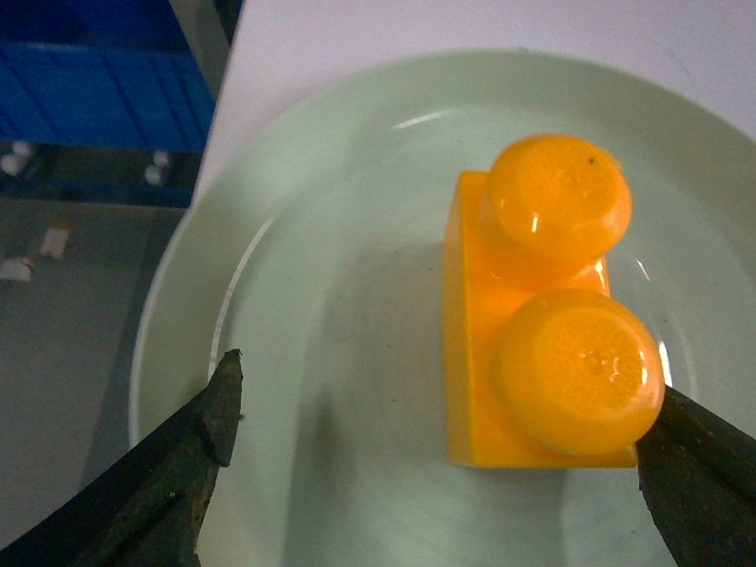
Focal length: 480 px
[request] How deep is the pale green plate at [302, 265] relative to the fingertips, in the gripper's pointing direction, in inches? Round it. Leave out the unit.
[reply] 2
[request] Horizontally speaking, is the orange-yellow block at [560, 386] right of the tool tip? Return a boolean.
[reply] true
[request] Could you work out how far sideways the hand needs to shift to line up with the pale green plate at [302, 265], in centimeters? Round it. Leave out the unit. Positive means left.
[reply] +3
